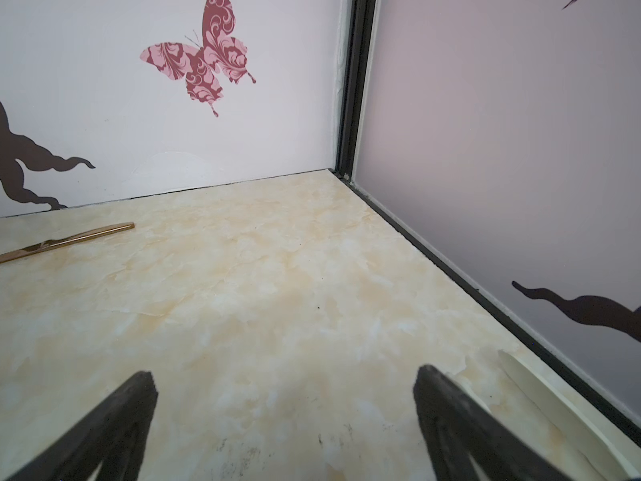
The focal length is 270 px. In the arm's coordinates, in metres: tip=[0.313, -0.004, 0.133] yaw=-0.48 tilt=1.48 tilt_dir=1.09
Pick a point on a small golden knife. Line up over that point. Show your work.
Small golden knife: pixel (50, 244)
Spot straight below the gripper: below the picture
Error right in the picture ≈ -0.315 m
Error up in the picture ≈ 0.248 m
Picture right, in the arm's axes = (cos(yaw), sin(yaw)) = (cos(-0.48), sin(-0.48)) = (0.887, -0.462)
Picture up, in the arm's axes = (-sin(yaw), cos(yaw)) = (0.462, 0.887)
Move = error right × picture right + error up × picture up = -0.315 × (0.887, -0.462) + 0.248 × (0.462, 0.887) = (-0.165, 0.366) m
Target = tip + move = (0.313, -0.004) + (-0.165, 0.366) = (0.148, 0.362) m
Length of the move = √((-0.165)² + 0.366²) = 0.401 m
Lined up before the move (within 0.02 m)? 0.401 ≥ 0.02, so no
